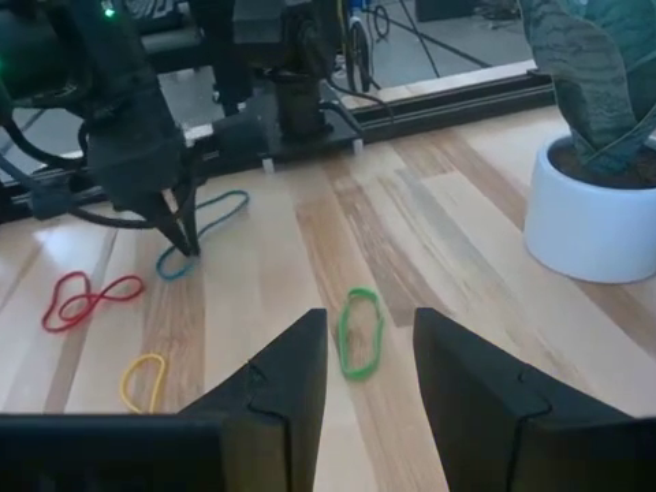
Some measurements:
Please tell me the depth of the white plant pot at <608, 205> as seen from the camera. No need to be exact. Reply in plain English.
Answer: 11 in.
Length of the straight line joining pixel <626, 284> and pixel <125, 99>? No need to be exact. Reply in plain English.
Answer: It comes to 14 in.
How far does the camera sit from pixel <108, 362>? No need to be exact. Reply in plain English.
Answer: Somewhere near 12 in.
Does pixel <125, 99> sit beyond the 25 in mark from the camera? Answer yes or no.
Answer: No.
